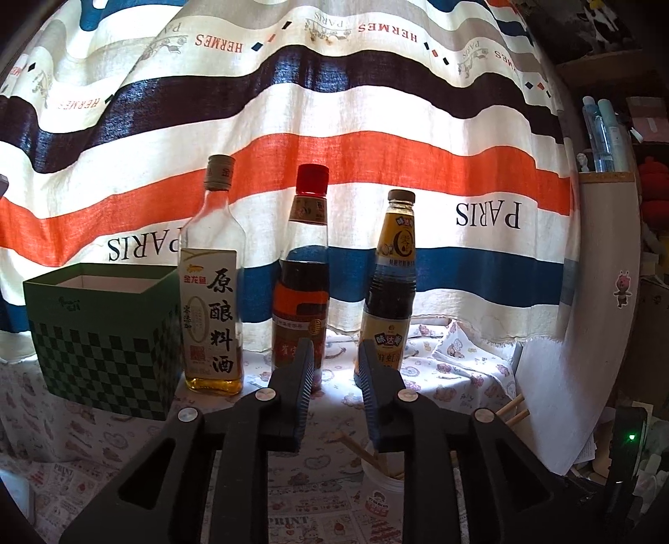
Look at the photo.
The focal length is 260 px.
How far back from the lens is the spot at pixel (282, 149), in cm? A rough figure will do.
About 25 centimeters from the camera.
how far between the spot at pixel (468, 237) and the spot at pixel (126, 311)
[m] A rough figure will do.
Somewhere around 0.42 meters.
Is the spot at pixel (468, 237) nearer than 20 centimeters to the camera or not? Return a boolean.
false
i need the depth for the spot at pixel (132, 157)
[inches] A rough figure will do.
It's roughly 8 inches from the lens.
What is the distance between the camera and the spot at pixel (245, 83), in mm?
I'd estimate 254 millimeters.
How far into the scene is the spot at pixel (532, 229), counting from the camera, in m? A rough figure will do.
It's about 0.25 meters away.
